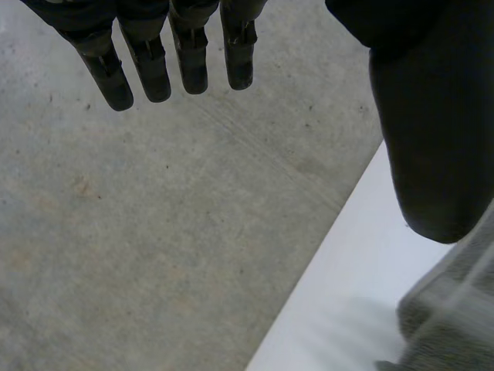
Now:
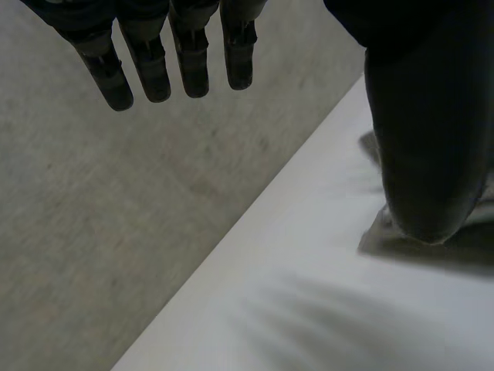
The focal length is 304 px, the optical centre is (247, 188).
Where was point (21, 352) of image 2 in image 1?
[176, 341]
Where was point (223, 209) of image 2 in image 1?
[334, 185]
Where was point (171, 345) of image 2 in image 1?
[324, 324]
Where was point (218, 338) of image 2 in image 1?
[389, 311]
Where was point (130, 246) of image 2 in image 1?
[251, 233]
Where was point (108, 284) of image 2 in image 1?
[237, 272]
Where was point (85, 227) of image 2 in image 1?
[207, 220]
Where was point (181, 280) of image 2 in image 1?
[304, 263]
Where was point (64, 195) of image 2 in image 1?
[184, 192]
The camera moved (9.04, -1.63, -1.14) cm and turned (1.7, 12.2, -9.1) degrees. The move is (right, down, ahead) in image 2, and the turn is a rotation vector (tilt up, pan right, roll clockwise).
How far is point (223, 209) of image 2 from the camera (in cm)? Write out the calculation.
Same point in image 1: (334, 185)
Lens distortion: small
Without the rotation = (334, 185) rotated by (-1.7, -12.2, 9.1) degrees = (266, 202)
Shift in x = 266 − 223 = 43 px
Pixels from centre = 266 − 247 = 19 px
Depth = (focal length × move right − pixels from centre × move ahead) ÷ shift = (304 × 9.04 − 19 × (-1.14)) ÷ 43 = (2748.16 − (-21.66)) ÷ 43 = 2769.82 ÷ 43 = 64.4 cm
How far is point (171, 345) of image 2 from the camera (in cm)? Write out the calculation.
Same point in image 1: (324, 324)
Lens distortion: small
Without the rotation = (324, 324) rotated by (-1.7, -12.2, 9.1) degrees = (236, 337)
Shift in x = 236 − 171 = 65 px
Pixels from centre = 236 − 247 = -11 px
Depth = (focal length × move right − pixels from centre × move ahead) ÷ shift = (304 × 9.04 − (-11) × (-1.14)) ÷ 65 = (2748.16 − 12.54) ÷ 65 = 2735.62 ÷ 65 = 42.1 cm
